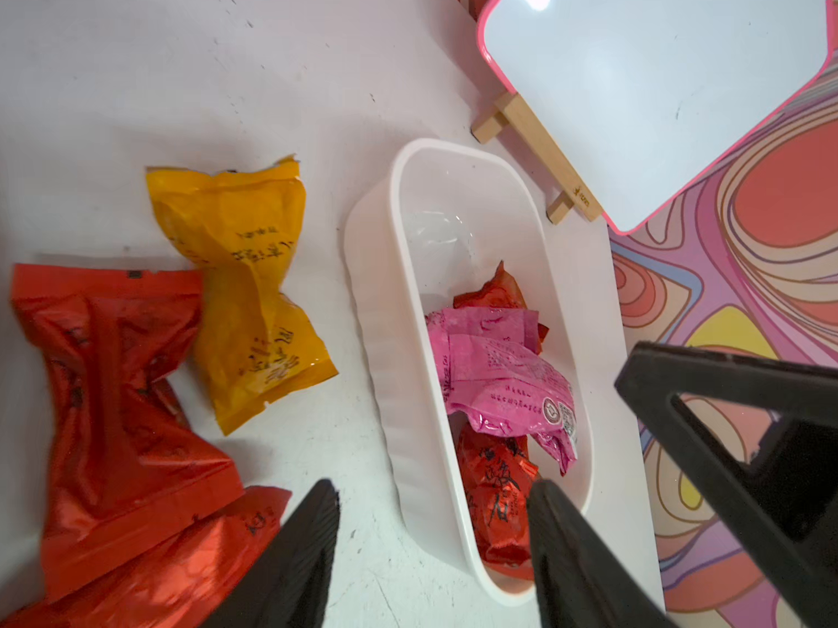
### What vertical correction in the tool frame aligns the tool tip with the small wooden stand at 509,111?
Up 73 mm

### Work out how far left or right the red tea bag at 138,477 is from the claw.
Left 97 mm

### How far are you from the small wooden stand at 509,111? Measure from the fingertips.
329 mm

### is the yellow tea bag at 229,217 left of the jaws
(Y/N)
Y

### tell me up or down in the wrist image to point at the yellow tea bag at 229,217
Up

